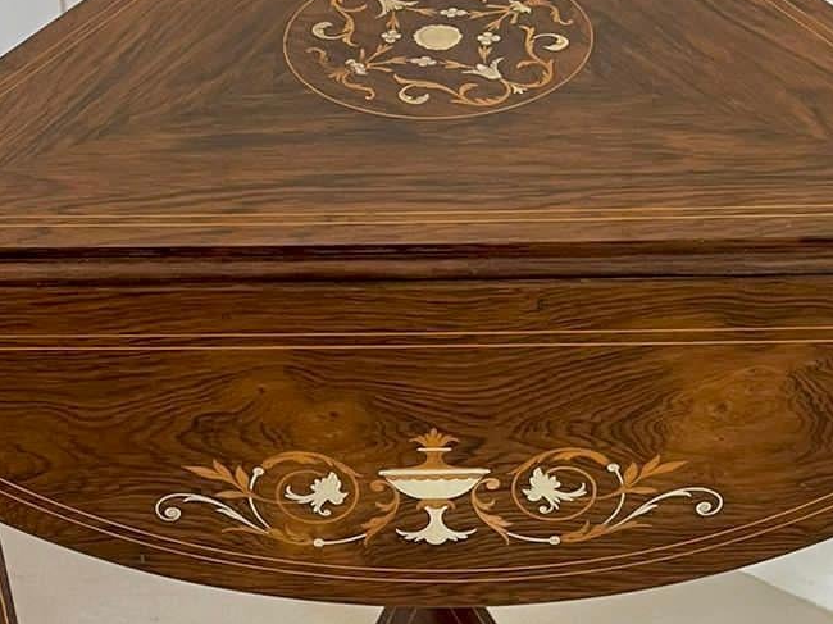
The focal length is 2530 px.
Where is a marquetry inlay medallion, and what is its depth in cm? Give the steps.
Pixel: (437, 41)
Edge pixels: (285, 46), (590, 36)
Span in the image = sqrt((590 - 285)**2 + (46 - 36)**2) = 305 px
Real span ~ 13.4 cm
Distance from the camera = focal length * real span / span in the image = 2530 * 13.4 / 305 = 111.2 cm
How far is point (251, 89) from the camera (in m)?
1.087
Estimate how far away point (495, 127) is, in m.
1.058
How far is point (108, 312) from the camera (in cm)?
100.5
